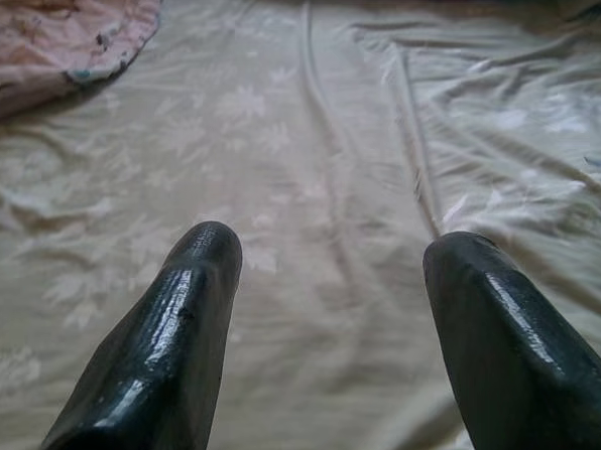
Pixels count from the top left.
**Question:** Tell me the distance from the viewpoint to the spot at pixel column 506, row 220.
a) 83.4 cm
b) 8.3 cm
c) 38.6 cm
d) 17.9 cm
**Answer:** c

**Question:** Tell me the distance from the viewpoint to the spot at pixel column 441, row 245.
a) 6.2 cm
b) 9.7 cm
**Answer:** b

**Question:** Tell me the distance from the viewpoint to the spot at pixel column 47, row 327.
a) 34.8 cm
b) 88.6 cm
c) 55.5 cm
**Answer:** a

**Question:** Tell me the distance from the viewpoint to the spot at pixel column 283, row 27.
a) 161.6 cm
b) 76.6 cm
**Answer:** b

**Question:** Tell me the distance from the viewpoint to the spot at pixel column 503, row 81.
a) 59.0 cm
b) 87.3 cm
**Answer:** a

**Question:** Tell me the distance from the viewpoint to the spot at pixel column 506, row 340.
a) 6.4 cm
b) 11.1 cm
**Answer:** a

